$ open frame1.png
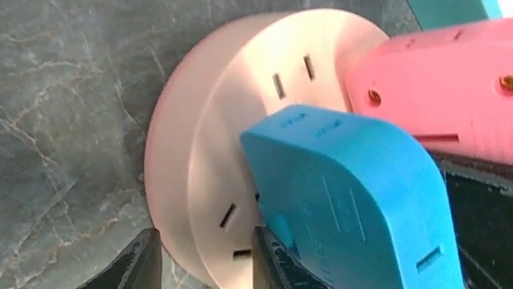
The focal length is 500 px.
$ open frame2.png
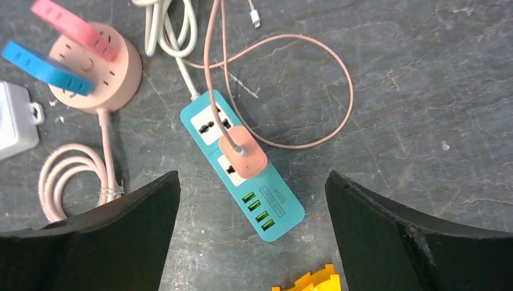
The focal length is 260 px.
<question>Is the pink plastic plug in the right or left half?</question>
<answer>left</answer>
